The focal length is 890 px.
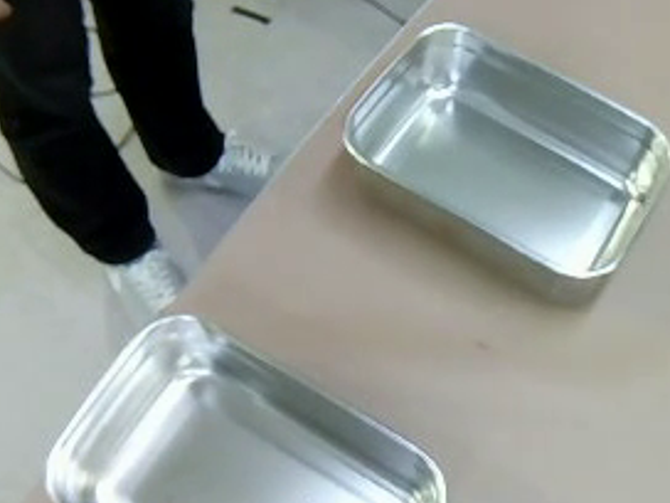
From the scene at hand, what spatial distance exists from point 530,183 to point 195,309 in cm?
22.8

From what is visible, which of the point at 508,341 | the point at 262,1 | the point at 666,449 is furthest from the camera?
the point at 262,1

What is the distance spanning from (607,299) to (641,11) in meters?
0.258

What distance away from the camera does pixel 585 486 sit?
0.478 metres

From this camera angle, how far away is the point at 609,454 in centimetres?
48.6

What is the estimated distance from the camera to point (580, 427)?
0.494 m

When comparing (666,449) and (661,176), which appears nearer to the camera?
(666,449)

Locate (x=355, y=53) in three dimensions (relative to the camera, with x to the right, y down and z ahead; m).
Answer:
(0.035, -0.406, 1.809)

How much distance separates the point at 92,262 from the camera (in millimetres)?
1632

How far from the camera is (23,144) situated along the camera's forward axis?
1187 mm

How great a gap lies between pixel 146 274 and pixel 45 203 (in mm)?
245

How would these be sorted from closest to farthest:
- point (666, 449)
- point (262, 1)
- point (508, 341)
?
point (666, 449) < point (508, 341) < point (262, 1)

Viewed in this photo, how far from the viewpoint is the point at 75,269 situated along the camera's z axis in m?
1.627

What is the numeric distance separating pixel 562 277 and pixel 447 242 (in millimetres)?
86

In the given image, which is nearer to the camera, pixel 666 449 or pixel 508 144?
pixel 666 449

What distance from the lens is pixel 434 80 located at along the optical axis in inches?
23.21

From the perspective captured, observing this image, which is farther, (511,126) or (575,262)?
(511,126)

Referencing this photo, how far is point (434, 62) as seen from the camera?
0.581m

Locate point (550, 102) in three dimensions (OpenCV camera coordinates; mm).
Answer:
(137, -97, 561)

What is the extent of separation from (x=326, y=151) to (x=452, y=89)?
0.095 meters

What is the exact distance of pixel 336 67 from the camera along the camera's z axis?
1794mm

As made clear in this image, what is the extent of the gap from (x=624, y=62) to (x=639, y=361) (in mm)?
238

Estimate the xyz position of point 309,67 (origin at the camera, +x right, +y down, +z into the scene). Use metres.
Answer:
(-0.059, -0.371, 1.795)
